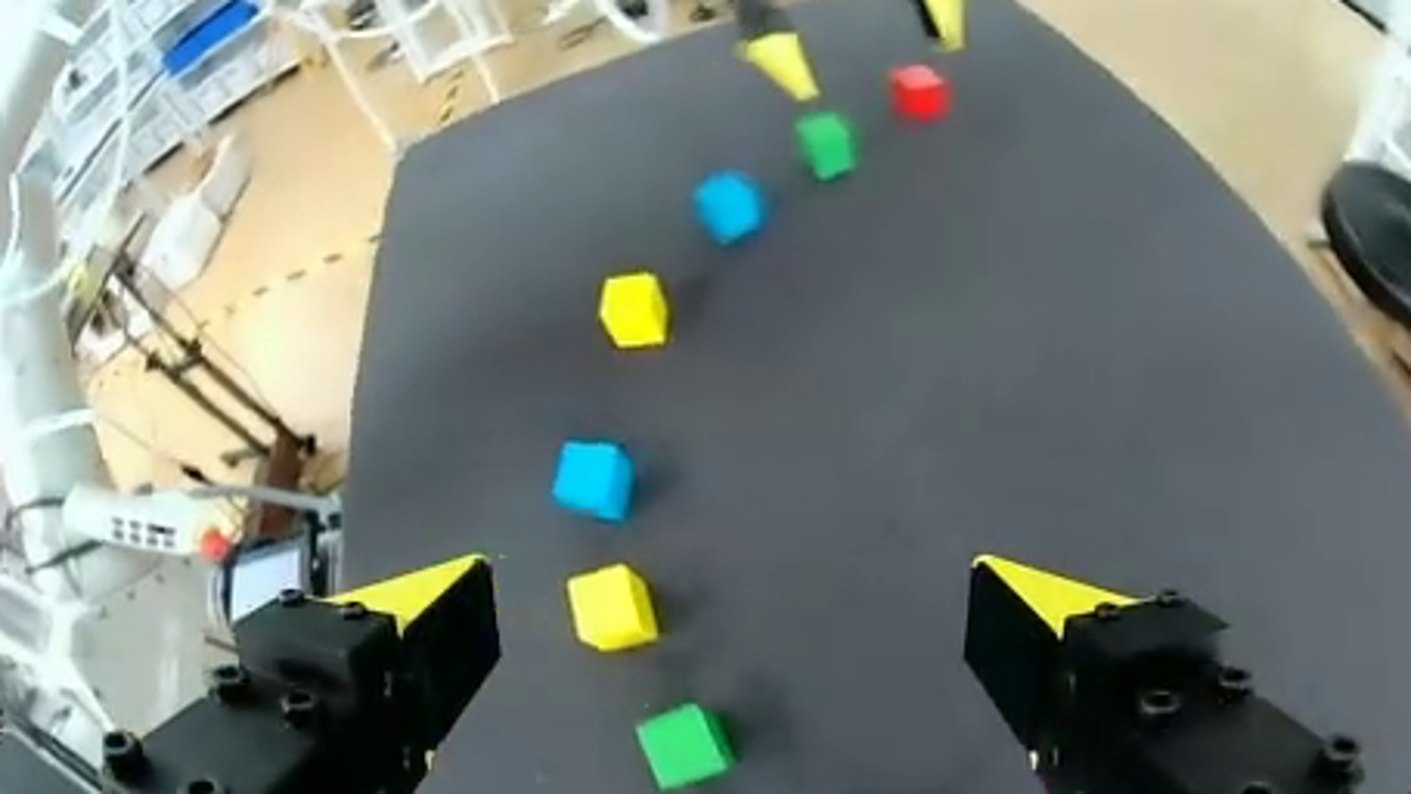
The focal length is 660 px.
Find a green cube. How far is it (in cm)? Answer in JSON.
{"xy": [683, 739], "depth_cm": 23.6}
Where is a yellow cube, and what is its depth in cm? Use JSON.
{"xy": [606, 600], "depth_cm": 28.0}
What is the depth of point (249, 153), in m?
2.686
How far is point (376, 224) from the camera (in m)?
1.921
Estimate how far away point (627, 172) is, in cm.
51.6
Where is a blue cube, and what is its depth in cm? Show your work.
Pixel: (593, 476)
Opposite edges: (587, 513), (605, 440)
Size in the image = √((605 - 587)² + (513 - 440)²) = 75 px
Actual size ≈ 3.9 cm
Depth = focal length × actual size / size in the image = 660 × 3.9 / 75 = 34.3 cm
